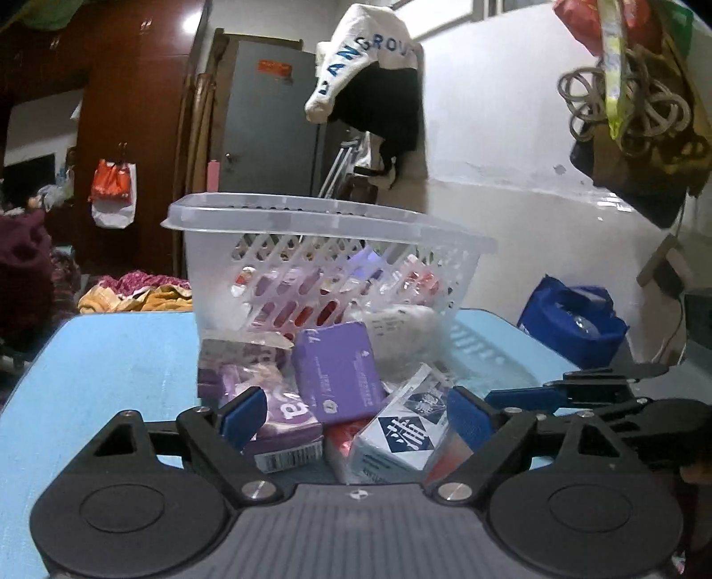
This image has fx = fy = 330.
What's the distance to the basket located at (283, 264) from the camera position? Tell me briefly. The basket located at (283, 264) sits 22.0 cm from the camera.
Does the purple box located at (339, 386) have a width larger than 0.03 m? yes
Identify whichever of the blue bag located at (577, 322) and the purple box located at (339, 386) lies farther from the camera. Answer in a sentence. Of the blue bag located at (577, 322) and the purple box located at (339, 386), the more remote from the camera is the blue bag.
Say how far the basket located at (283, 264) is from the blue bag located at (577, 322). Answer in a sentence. Going straight from the basket located at (283, 264) to the blue bag located at (577, 322) covers 68.8 cm.
